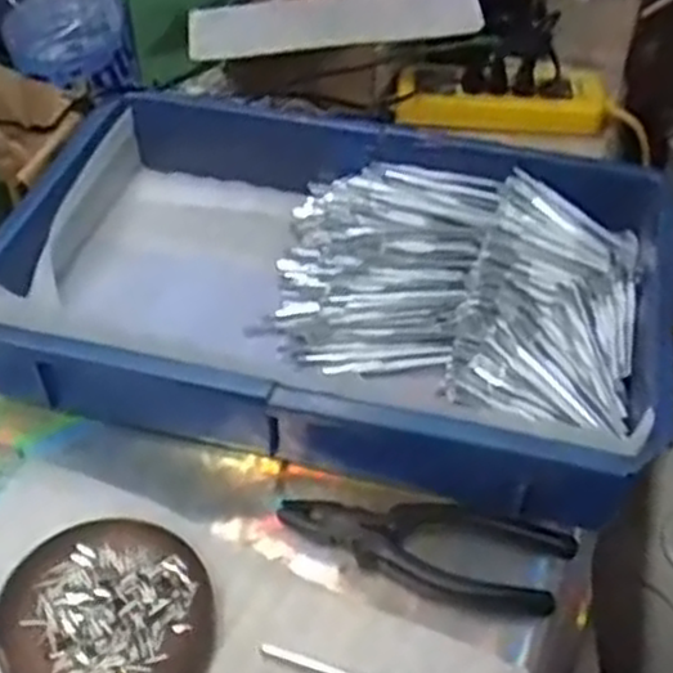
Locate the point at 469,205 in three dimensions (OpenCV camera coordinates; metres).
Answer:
(0.098, -0.097, 0.713)

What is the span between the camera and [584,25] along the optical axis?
38.19 inches

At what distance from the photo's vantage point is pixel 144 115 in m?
0.79

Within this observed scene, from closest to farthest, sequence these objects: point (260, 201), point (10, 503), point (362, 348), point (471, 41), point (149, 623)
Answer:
point (149, 623) < point (10, 503) < point (362, 348) < point (260, 201) < point (471, 41)

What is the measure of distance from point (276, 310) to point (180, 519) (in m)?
0.18

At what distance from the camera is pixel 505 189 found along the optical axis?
0.71 meters

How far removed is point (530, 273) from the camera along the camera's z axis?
25.64 inches

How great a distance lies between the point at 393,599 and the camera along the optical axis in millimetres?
536

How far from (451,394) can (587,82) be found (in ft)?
1.47

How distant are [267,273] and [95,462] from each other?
0.637ft

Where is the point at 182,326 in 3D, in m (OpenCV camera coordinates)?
(-0.107, -0.007, 0.645)

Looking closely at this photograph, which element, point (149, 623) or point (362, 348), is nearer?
point (149, 623)

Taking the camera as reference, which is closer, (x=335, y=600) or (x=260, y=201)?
(x=335, y=600)

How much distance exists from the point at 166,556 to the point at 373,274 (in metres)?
0.26

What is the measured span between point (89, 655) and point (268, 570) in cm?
10.8

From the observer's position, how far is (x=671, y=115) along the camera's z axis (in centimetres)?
127.7

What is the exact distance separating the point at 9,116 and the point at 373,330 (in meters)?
0.39

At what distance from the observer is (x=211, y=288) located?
2.229 feet

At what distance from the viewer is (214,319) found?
0.66m

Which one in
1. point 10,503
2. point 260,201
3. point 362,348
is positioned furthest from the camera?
point 260,201

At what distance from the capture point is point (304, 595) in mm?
523

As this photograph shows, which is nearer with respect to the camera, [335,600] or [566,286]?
[335,600]

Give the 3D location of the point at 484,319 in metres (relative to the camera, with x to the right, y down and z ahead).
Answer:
(0.094, -0.010, 0.612)
